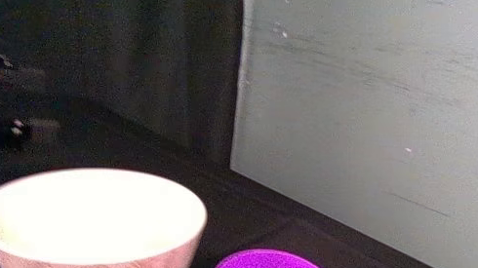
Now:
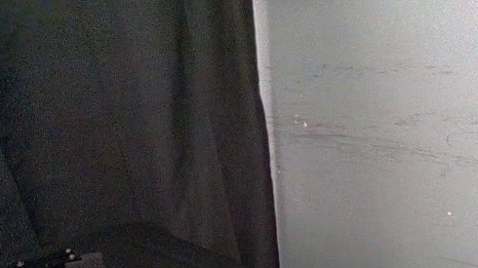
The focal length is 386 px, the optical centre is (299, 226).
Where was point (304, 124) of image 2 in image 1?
[284, 34]
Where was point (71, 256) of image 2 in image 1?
[7, 64]
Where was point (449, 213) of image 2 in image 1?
[408, 149]
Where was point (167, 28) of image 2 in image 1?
out of view
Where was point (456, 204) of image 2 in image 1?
[416, 141]
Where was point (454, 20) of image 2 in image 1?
out of view
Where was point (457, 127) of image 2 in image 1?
[435, 62]
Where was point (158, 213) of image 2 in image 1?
[108, 95]
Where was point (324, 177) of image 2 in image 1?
[293, 95]
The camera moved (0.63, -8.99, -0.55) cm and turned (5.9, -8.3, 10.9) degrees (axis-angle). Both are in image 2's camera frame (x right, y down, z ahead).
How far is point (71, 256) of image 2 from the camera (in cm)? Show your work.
Match in image 1: (7, 64)
Lens distortion: small
Without the rotation = (7, 64) rotated by (-5.9, 8.3, -10.9) degrees = (75, 167)
Shift in y = 167 - 256 = -89 px
Pixels from centre = 167 - 226 = -59 px
Depth = (focal length * move down - pixels from centre * move ahead) / shift = (386 * (-8.99) - (-59) * (-0.55)) / (-89) = (-3470.14 - 32.45) / (-89) = -3502.59 / (-89) = 39.4 cm
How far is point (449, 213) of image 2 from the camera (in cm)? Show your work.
Match in image 1: (408, 149)
Lens distortion: small
Without the rotation = (408, 149) rotated by (-5.9, 8.3, -10.9) degrees = (455, 162)
Shift in y = 162 - 213 = -51 px
Pixels from centre = 162 - 226 = -64 px
Depth = (focal length * move down - pixels from centre * move ahead) / shift = (386 * (-8.99) - (-64) * (-0.55)) / (-51) = (-3470.14 - 35.2) / (-51) = -3505.34 / (-51) = 68.7 cm
